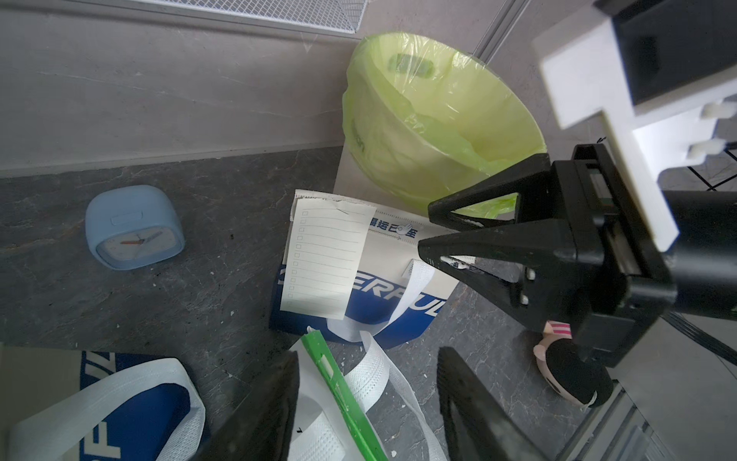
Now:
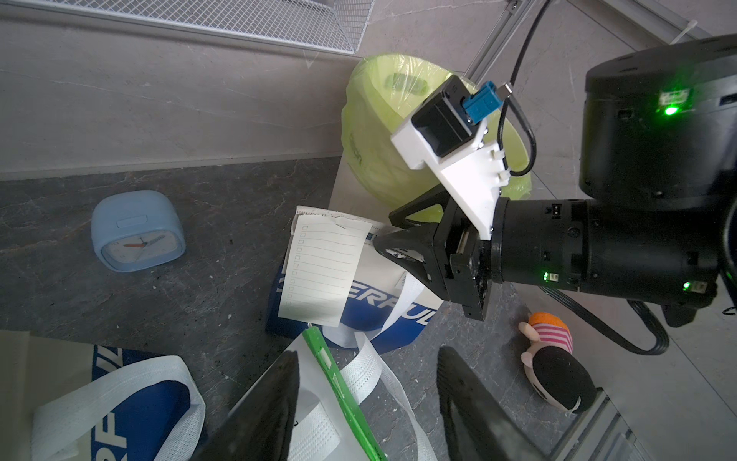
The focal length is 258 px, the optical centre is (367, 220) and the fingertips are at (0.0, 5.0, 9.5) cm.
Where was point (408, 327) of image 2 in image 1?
[416, 318]
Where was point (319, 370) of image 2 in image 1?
[320, 379]
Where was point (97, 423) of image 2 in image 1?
[86, 435]
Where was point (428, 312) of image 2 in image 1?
[438, 303]
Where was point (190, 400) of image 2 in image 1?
[190, 403]
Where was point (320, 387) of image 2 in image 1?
[322, 396]
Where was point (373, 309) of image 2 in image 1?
[379, 300]
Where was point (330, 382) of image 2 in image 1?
[332, 393]
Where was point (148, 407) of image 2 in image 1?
[145, 412]
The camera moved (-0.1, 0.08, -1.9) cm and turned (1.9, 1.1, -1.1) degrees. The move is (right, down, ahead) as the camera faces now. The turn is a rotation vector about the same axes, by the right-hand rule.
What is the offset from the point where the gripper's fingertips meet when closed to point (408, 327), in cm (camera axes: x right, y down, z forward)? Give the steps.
In image 1: (416, 318)
Lens distortion: small
With the camera's turn undone = (416, 318) rotated by (-1.9, -1.1, 1.1) degrees = (410, 328)
Parallax in x = 410 - 408 = 2 px, too small to triangulate
Depth by eye ≈ 34.3 cm
Right of the camera ≈ 5.5 cm
Down from the camera ≈ 13.3 cm
Offset = (right, down, depth) - fingertips = (5.5, 13.3, 34.3) - (0.0, 5.0, 9.5) = (5.5, 8.3, 24.8) cm
If I closed now, would that point be between the fingertips? no
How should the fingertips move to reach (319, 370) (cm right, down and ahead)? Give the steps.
In image 1: (320, 379)
Lens distortion: small
With the camera's turn undone = (320, 379) rotated by (-1.9, -1.1, 1.1) degrees = (311, 391)
Parallax in y = 391 - 370 = 21 px
Pixels from centre = 391 - 220 = 171 px
Depth = (focal length * move down - pixels from centre * move ahead) / parallax = (258 * 0.08 - 171 * (-1.9)) / 21 = (20.64 - (-324.9)) / 21 = 345.54 / 21 = 16.5 cm
Right of the camera ≈ -3.1 cm
Down from the camera ≈ 9.0 cm
Offset = (right, down, depth) - fingertips = (-3.1, 9.0, 16.5) - (0.0, 5.0, 9.5) = (-3.1, 4.0, 7.0) cm
If I closed now, would that point be between the fingertips? no
